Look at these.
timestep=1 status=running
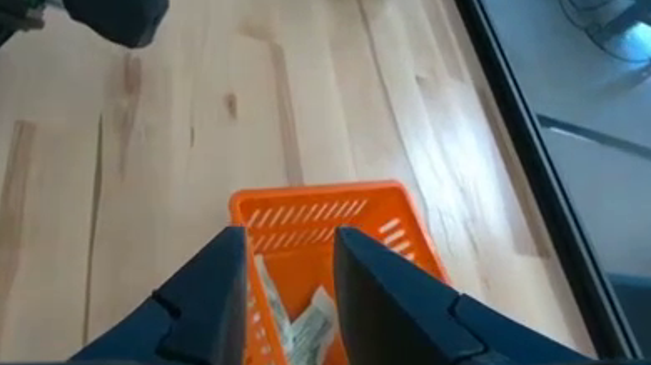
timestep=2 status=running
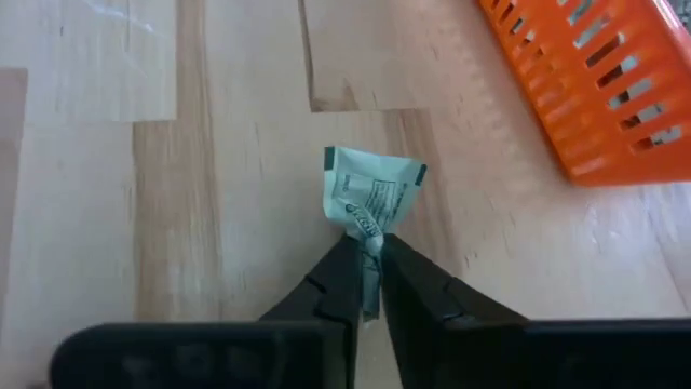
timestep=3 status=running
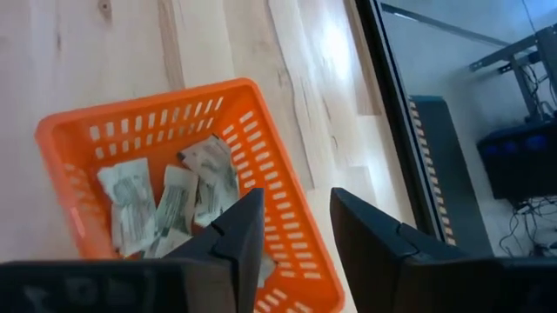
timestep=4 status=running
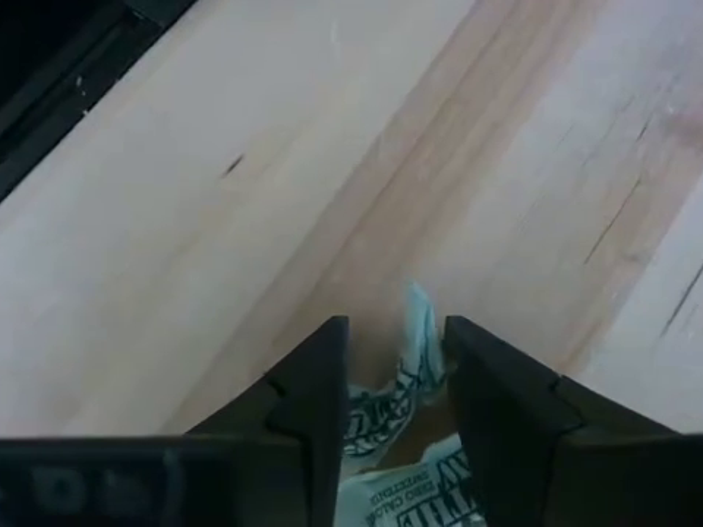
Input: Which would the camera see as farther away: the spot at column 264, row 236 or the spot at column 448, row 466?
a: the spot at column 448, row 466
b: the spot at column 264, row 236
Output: b: the spot at column 264, row 236
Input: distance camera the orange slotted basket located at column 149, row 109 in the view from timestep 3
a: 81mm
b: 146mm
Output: b: 146mm
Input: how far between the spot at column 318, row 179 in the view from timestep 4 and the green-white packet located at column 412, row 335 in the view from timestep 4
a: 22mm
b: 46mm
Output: b: 46mm
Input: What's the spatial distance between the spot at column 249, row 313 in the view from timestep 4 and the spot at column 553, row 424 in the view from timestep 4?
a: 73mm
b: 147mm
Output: a: 73mm
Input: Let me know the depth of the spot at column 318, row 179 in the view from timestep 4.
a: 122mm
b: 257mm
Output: a: 122mm
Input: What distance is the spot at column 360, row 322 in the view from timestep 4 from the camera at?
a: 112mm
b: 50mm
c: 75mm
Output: a: 112mm
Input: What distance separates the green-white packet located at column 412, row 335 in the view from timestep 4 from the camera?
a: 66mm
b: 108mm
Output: b: 108mm
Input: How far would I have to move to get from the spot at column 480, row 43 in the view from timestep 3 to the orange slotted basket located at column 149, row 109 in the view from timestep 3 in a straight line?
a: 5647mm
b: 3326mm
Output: b: 3326mm
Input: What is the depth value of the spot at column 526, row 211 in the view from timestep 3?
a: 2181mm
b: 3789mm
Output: a: 2181mm
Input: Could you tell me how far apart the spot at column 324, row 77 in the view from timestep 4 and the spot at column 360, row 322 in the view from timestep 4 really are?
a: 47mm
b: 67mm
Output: b: 67mm
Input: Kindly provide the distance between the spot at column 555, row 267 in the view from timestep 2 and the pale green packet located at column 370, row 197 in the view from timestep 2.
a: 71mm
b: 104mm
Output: a: 71mm
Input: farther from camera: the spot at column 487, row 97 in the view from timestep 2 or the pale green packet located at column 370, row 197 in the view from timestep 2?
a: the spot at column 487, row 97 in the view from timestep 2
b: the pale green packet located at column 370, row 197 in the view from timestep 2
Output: a: the spot at column 487, row 97 in the view from timestep 2
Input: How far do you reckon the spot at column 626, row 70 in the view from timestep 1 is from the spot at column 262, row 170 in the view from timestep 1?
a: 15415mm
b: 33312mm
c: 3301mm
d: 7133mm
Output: c: 3301mm
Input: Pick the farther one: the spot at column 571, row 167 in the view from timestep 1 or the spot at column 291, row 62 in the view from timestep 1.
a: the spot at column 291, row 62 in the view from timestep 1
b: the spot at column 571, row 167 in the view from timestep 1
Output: b: the spot at column 571, row 167 in the view from timestep 1
